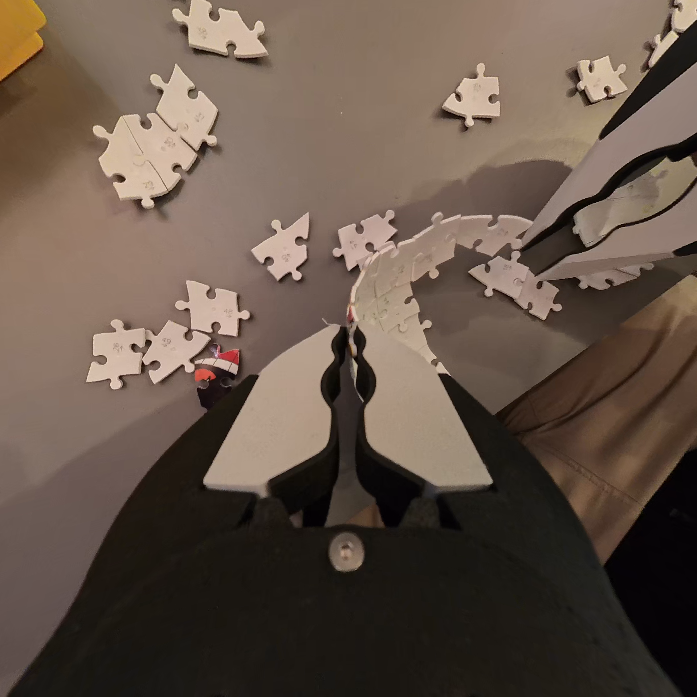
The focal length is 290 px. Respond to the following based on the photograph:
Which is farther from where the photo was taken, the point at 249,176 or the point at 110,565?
the point at 249,176

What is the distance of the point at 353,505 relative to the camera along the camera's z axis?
0.204m

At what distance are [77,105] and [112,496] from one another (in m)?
0.216

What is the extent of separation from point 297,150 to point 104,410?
0.621 feet

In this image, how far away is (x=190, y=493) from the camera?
0.061 m

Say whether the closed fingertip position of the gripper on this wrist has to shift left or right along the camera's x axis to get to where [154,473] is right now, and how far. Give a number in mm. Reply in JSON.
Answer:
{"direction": "left", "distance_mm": 43}

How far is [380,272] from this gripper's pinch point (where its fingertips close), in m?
0.035

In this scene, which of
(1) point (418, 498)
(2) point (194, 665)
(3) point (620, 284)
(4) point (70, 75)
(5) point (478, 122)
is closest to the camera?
(2) point (194, 665)

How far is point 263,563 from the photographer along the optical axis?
47 mm

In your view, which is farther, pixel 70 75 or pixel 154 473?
pixel 70 75

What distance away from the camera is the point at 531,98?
0.196m

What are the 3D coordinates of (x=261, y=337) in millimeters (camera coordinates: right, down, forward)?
(-54, -7, 181)

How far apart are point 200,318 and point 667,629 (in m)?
0.358

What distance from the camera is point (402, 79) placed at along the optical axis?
7.09 inches

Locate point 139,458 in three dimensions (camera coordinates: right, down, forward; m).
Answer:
(-0.125, 0.066, 0.175)

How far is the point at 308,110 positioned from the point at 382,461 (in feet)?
0.654

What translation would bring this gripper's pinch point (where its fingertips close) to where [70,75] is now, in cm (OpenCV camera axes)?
(-14.3, -13.0, 0.7)

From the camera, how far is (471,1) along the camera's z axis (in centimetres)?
18.3

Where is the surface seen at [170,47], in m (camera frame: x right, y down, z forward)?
(-0.096, -0.161, 0.157)

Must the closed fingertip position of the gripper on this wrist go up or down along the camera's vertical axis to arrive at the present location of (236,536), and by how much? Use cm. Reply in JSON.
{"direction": "down", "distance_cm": 4.3}

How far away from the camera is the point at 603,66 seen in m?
0.200

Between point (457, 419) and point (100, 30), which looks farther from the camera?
point (100, 30)

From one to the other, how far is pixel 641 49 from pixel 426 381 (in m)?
0.310

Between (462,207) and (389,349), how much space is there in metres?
0.145

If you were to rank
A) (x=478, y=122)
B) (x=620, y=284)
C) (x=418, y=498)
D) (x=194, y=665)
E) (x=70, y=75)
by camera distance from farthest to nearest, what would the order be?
(x=620, y=284) → (x=478, y=122) → (x=70, y=75) → (x=418, y=498) → (x=194, y=665)

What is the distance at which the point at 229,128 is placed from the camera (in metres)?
0.166

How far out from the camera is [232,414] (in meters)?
0.080
